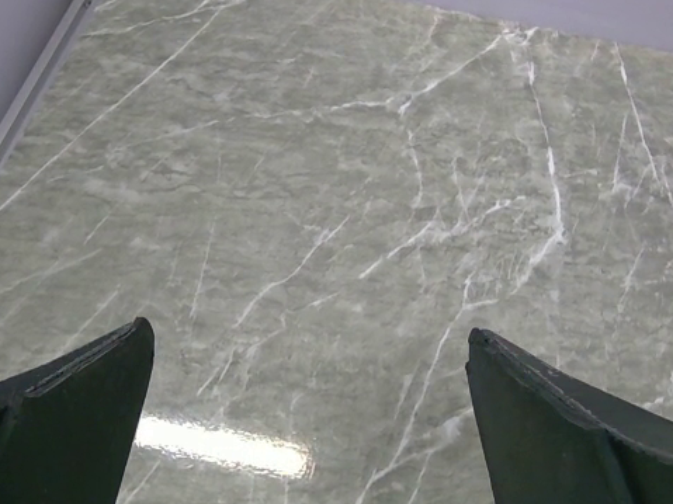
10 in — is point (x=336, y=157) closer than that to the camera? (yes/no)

no

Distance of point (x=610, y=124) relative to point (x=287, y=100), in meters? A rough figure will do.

0.31 m

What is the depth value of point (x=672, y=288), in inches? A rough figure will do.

18 in

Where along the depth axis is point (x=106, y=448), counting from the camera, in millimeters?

118 mm

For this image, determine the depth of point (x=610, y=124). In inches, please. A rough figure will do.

21 in

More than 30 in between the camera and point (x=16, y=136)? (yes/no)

no

